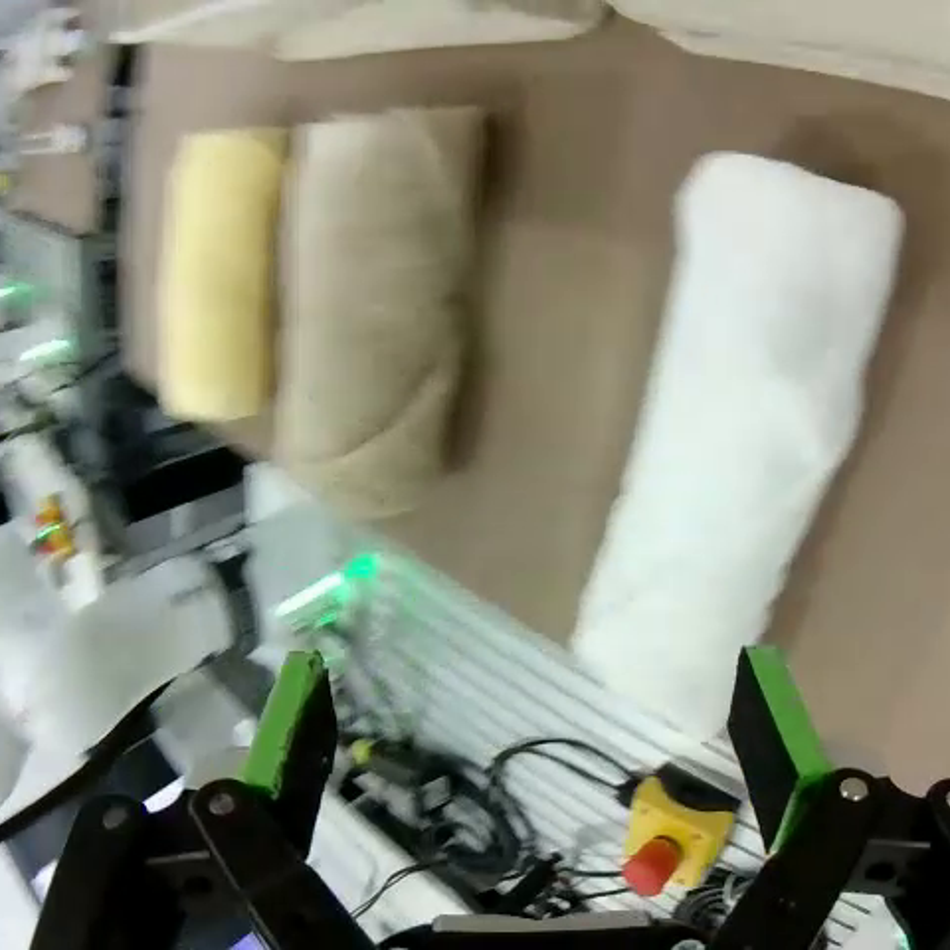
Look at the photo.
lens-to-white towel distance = 228 millimetres
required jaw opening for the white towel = 74 millimetres
